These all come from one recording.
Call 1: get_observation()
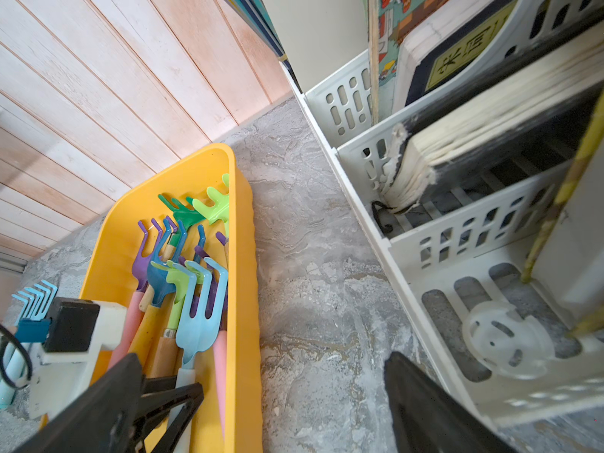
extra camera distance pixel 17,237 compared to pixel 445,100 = 43.9 centimetres.
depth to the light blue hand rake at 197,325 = 25.4 centimetres.
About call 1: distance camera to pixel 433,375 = 19.5 centimetres.
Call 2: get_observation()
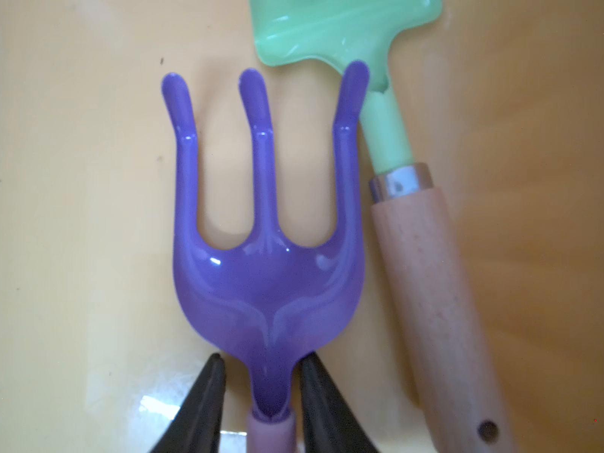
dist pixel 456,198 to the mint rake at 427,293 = 3.9 centimetres.
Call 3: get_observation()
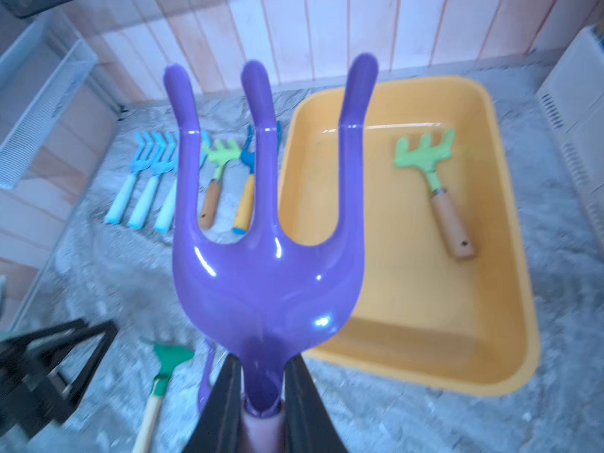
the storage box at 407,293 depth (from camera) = 33.3 centimetres.
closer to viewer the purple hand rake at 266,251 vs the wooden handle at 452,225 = The purple hand rake.
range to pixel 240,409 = 6.3 centimetres.
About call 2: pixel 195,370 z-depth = 9.5 centimetres.
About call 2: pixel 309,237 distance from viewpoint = 10.2 centimetres.
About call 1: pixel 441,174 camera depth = 11.0 centimetres.
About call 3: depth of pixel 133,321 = 38.7 centimetres.
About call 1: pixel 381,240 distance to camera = 15.7 centimetres.
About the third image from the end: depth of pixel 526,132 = 10.7 centimetres.
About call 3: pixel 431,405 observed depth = 29.0 centimetres.
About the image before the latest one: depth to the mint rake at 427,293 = 8.5 centimetres.
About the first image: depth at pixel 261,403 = 20.7 centimetres.
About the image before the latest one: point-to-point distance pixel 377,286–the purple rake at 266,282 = 4.3 centimetres.
